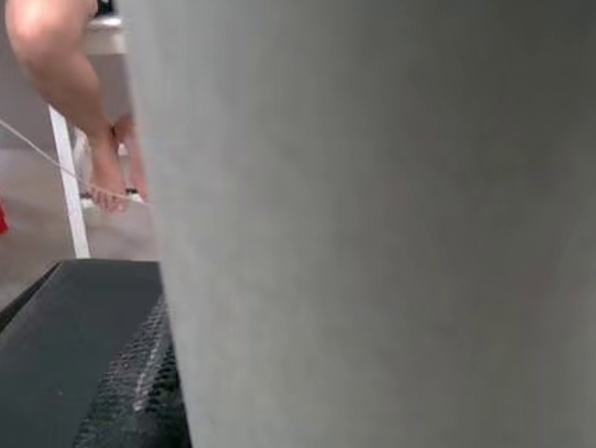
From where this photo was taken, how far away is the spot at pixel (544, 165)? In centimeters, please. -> 4.7 cm
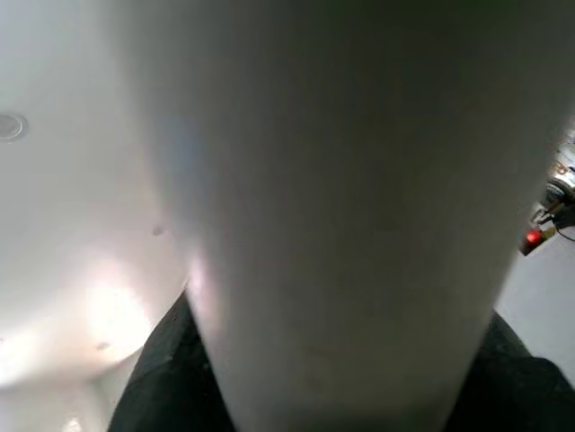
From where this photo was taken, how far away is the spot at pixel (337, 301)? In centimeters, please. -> 5.9 cm
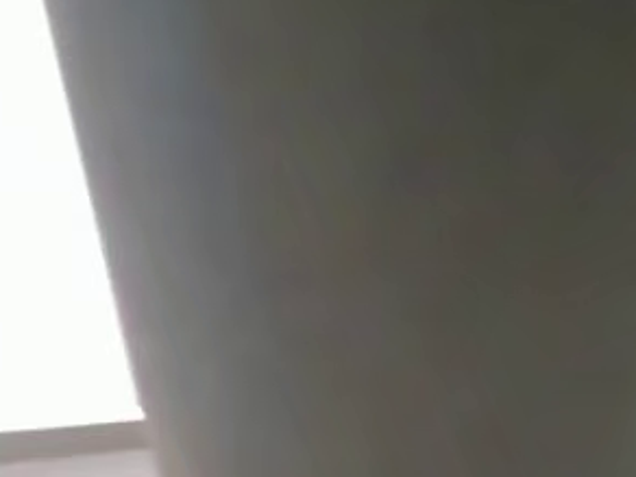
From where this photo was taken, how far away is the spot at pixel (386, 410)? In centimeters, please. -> 5.4 cm
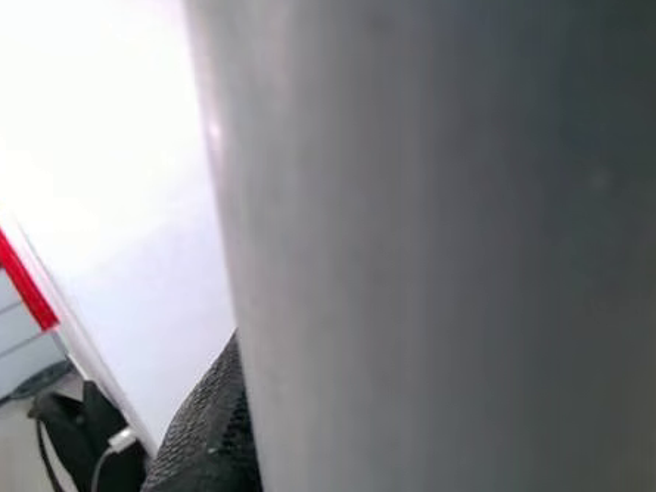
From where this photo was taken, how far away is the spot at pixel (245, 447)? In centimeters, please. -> 6.7 cm
